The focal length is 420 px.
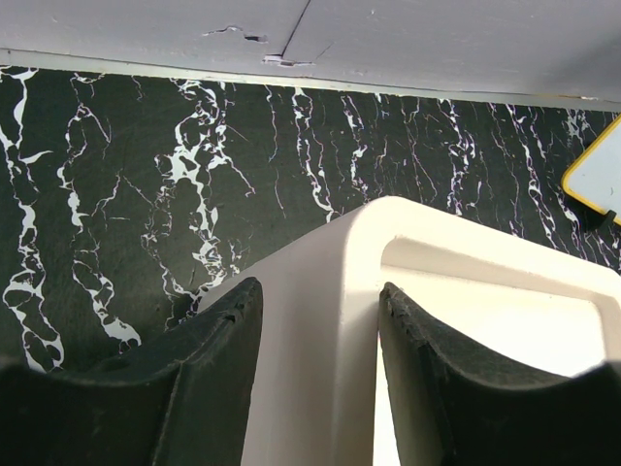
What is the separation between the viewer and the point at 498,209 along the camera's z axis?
54.6cm

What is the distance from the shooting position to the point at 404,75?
0.52 metres

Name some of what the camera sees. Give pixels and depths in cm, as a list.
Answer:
- white plastic drawer box (465, 248): 16.6 cm
- cream box (495, 321): 21.1 cm

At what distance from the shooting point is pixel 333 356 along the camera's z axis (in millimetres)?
124

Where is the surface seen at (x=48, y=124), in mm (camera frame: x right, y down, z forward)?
(-222, -91, 360)

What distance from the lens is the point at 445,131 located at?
540 millimetres

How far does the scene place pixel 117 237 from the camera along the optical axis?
1.183 feet

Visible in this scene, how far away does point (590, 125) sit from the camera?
0.68 meters

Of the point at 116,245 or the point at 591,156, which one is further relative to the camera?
the point at 591,156

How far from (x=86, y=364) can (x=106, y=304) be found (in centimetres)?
4.8

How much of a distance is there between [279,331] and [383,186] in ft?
1.17

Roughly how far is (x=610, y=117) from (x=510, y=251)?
70.7cm

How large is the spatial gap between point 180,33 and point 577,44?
48.9cm

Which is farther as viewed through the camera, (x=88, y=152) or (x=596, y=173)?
(x=596, y=173)

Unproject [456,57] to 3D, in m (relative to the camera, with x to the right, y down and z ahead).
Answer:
(0.179, -0.214, 0.505)

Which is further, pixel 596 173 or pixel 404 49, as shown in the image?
pixel 596 173

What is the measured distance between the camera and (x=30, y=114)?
14.02 inches

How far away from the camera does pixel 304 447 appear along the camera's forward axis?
0.12 meters
